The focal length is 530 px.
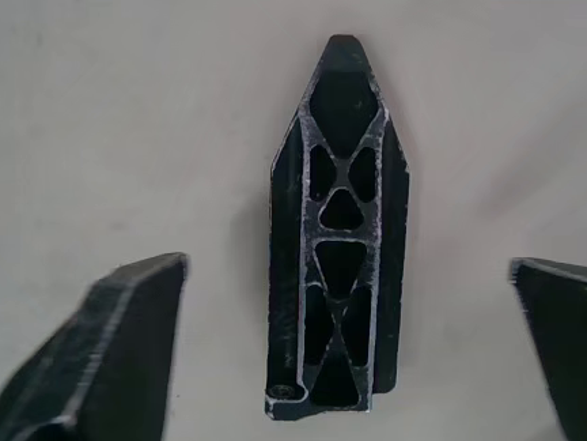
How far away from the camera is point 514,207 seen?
11.1 cm

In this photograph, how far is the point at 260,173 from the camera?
11.6 centimetres

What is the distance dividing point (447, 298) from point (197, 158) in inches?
2.48

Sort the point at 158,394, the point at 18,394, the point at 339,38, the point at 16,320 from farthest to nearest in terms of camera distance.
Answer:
the point at 16,320 > the point at 339,38 > the point at 158,394 > the point at 18,394

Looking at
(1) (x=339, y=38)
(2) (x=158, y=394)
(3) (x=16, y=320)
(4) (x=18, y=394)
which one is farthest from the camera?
(3) (x=16, y=320)

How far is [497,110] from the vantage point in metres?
0.11

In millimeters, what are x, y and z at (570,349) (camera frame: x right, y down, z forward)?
(44, 20, 83)

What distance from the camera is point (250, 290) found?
4.82 inches

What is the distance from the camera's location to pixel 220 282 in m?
0.12

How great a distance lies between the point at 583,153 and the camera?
106mm

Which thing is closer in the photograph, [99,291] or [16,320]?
[99,291]

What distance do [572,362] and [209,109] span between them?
0.08 m

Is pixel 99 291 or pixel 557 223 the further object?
pixel 557 223

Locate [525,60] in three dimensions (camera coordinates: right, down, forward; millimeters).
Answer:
(47, -32, 104)

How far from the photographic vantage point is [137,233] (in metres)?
0.12

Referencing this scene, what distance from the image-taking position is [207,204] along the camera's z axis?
120mm

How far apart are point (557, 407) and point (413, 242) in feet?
0.14

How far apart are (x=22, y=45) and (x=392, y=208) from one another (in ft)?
0.28

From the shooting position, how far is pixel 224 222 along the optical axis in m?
0.12

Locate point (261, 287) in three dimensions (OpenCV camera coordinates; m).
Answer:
(-0.007, 0.015, 0.122)

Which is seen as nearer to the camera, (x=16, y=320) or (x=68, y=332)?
(x=68, y=332)

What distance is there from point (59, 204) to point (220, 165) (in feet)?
0.13

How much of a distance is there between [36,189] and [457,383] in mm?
106
